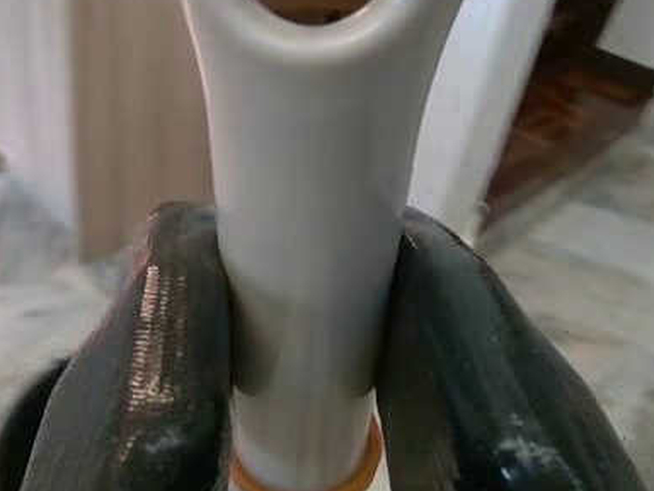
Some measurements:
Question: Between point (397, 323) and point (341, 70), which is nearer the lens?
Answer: Point (341, 70).

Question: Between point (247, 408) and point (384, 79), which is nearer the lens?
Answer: Point (384, 79).

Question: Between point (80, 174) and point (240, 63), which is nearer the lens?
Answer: Point (240, 63).

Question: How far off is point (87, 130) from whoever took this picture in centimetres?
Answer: 109.4 cm.

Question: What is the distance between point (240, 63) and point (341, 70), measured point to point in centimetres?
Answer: 0.9 cm.

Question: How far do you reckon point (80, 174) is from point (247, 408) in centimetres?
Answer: 112.5 cm.

